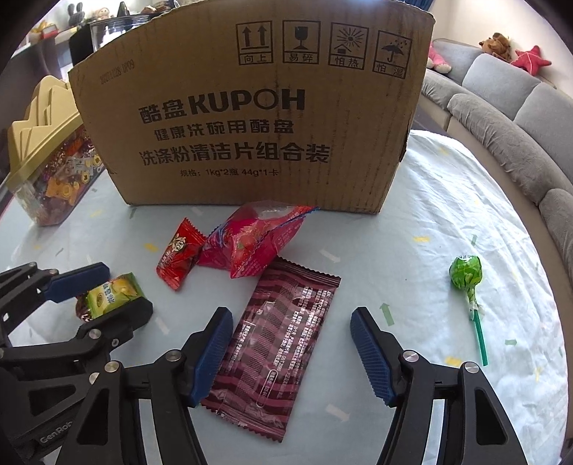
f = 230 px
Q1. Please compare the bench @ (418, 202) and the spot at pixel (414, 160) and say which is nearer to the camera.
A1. the bench @ (418, 202)

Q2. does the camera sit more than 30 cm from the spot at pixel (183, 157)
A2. no

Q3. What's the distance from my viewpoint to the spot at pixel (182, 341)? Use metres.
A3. 0.110 m

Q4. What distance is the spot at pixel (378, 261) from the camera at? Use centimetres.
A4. 14.2 cm

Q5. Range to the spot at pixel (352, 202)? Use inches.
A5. 6.3 in

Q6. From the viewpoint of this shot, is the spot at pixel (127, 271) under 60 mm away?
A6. no

